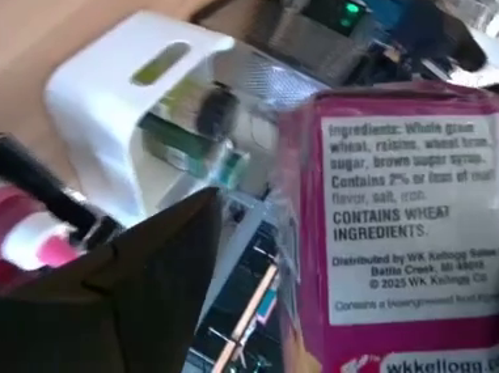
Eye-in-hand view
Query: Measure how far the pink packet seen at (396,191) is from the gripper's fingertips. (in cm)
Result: Estimated at 3 centimetres.
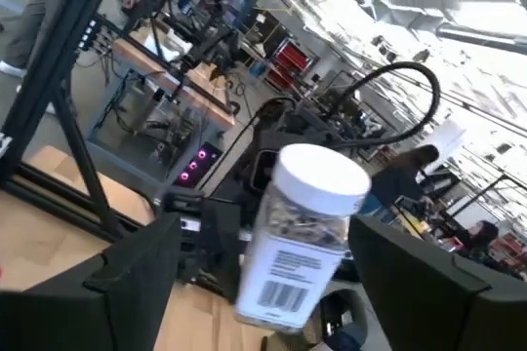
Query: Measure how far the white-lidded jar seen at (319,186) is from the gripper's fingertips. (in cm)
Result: Estimated at 5 centimetres.
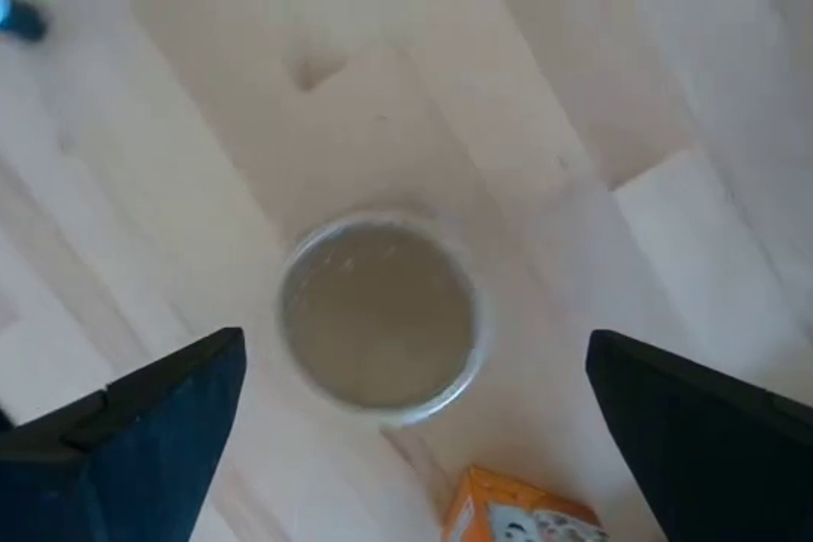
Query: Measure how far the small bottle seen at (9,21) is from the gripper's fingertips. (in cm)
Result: Estimated at 23 centimetres.
